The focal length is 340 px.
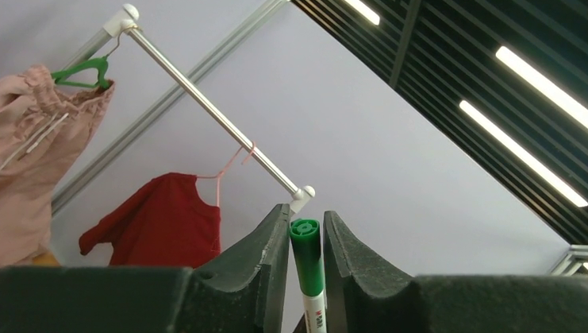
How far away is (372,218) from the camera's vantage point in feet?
2.771

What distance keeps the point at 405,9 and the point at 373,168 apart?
2003mm

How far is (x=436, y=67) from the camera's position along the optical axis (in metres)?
2.680

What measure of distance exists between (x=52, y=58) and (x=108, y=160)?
1.154ft

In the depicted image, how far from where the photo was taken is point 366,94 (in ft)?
3.025

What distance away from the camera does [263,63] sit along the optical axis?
0.979 meters

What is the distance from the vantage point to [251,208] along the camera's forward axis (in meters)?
0.886

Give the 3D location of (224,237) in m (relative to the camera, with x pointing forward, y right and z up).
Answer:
(0.878, -0.175, -0.180)

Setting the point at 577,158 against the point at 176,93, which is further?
the point at 577,158

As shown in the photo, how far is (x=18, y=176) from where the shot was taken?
647 mm

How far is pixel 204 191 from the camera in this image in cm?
71.3

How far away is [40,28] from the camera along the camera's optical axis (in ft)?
2.038

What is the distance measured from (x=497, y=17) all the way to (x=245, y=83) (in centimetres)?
164.9

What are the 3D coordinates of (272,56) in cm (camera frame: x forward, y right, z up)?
(98.0, -6.0, 31.0)

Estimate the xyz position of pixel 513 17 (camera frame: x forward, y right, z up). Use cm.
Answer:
(179.2, 117.6, 79.7)

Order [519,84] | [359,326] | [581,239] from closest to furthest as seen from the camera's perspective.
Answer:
[359,326], [519,84], [581,239]

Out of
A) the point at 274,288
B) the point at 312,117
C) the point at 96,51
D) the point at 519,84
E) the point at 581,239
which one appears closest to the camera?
the point at 274,288

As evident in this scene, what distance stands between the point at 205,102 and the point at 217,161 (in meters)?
0.300

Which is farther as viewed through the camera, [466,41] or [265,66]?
[466,41]

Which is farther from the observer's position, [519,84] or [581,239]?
[581,239]

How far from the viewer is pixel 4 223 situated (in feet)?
2.478

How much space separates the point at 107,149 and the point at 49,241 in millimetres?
272

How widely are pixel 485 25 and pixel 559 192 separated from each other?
62.62 inches
